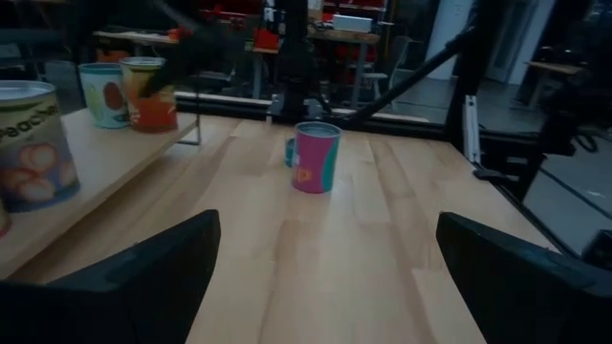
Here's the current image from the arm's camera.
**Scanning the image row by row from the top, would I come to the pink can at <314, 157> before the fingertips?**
Yes

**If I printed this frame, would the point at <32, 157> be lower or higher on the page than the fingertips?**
Higher

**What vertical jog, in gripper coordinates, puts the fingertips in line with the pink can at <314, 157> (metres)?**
0.061 meters down

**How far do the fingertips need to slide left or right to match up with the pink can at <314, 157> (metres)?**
0.003 meters to the left

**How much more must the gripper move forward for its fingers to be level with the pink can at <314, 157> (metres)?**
Roughly 0.293 meters

